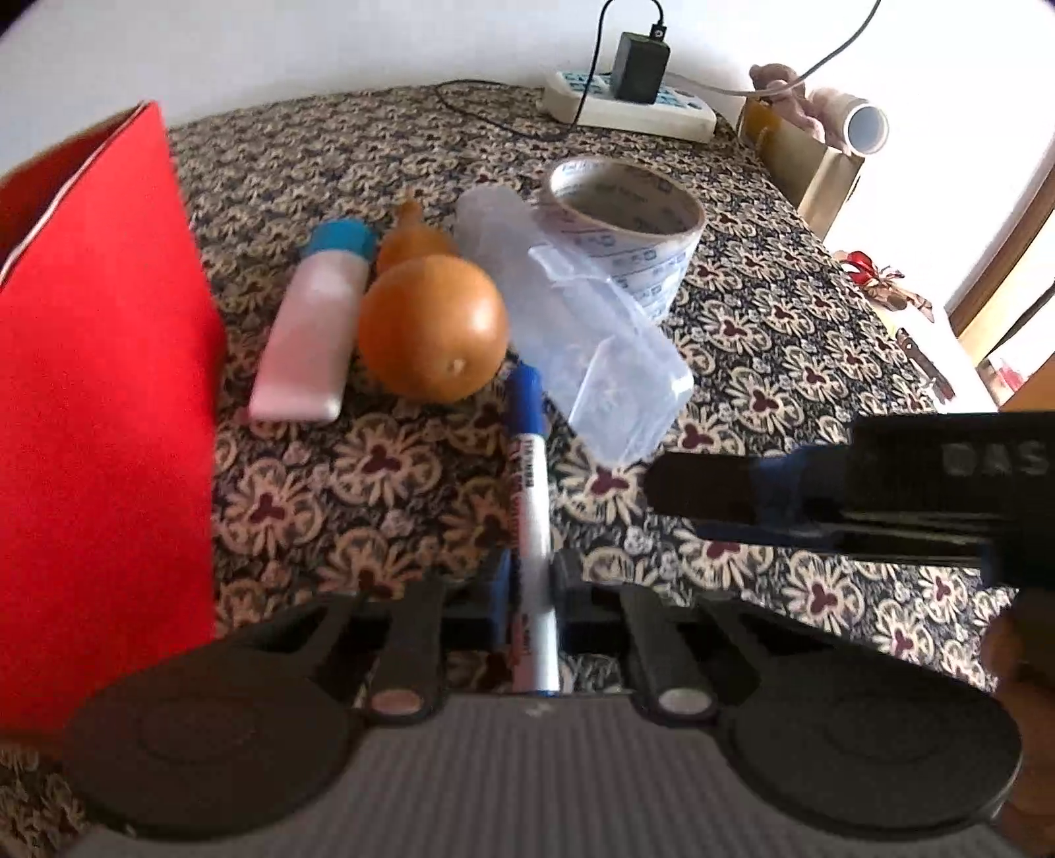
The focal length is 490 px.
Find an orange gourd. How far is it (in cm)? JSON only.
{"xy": [432, 327], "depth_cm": 15.9}
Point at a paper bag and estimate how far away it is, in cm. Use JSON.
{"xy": [810, 164], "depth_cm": 37.4}
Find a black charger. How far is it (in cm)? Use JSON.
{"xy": [632, 92], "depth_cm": 36.2}
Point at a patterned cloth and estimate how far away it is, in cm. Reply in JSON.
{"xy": [758, 344], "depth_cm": 25.5}
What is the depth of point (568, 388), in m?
0.190
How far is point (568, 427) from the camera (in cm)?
20.5
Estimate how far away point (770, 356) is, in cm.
25.2
